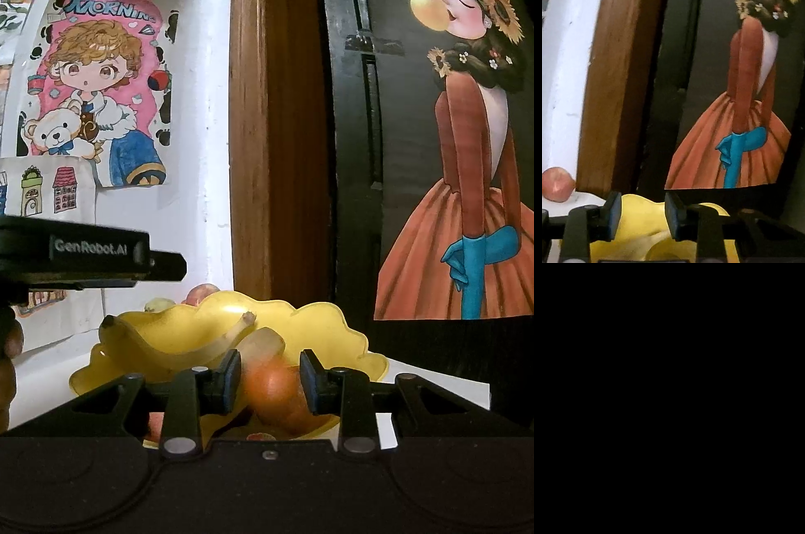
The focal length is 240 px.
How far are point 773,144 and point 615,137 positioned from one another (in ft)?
2.387

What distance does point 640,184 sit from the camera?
2.291 ft

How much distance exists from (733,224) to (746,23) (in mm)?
789

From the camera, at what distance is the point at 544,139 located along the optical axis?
0.416 meters

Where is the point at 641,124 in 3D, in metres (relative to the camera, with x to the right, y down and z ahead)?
(-0.089, -0.019, 0.651)

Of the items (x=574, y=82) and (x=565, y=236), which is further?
(x=574, y=82)

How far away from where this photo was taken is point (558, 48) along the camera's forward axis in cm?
39.7

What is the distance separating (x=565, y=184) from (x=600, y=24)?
0.303 m

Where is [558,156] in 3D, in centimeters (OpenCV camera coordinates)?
(-23.7, 5.1, 44.6)

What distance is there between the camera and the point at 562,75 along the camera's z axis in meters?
0.419

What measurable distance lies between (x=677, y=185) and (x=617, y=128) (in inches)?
15.42

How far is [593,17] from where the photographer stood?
40.2 centimetres

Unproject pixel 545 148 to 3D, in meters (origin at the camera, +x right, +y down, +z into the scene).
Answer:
(-0.255, 0.033, 0.423)

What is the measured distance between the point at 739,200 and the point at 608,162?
665mm

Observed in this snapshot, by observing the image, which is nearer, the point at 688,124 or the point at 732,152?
the point at 688,124

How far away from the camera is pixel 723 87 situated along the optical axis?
0.743 metres

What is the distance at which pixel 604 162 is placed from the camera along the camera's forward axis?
0.445 m

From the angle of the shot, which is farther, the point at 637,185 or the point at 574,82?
the point at 637,185

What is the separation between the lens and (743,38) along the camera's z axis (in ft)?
2.415

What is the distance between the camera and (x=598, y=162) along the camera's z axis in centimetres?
44.4

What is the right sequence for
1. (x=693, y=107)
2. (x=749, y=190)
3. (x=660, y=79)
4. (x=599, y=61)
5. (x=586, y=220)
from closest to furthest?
1. (x=586, y=220)
2. (x=599, y=61)
3. (x=660, y=79)
4. (x=693, y=107)
5. (x=749, y=190)

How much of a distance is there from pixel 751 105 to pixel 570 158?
2.078ft

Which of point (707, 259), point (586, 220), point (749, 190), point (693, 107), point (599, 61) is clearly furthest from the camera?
point (749, 190)
